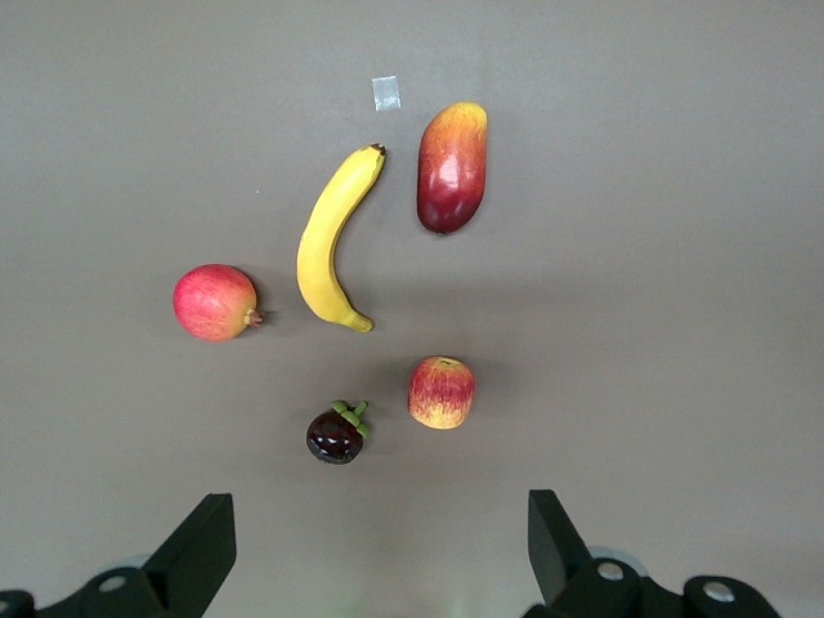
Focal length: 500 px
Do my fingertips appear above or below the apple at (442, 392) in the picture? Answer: below
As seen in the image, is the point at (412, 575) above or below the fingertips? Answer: below
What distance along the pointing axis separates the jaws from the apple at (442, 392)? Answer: 13 inches
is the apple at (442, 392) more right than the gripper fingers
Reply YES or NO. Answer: YES
